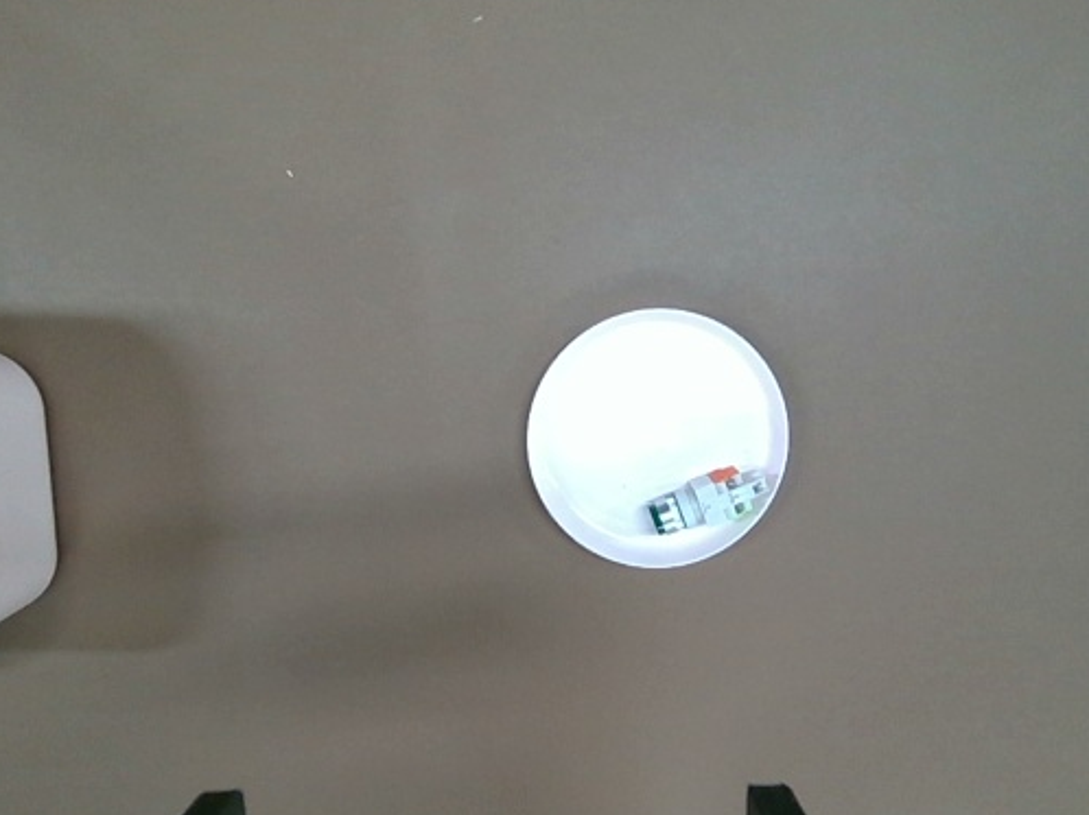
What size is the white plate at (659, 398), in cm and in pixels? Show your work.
Real size ≈ 18.6 cm
Opposite edges: (528, 438), (788, 438)
Size in pixels = 788 − 528 = 260 px
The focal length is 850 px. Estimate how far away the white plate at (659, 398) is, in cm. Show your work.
Distance = focal length × real size / size in pixels = 850 × 18.6 / 260 = 60.8 cm
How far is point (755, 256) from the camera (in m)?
0.59
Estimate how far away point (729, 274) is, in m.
0.60
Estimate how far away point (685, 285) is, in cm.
59.9
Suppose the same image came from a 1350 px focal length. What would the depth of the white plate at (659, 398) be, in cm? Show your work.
Distance = focal length × real size / size in pixels = 1350 × 18.6 / 260 = 96.6 cm
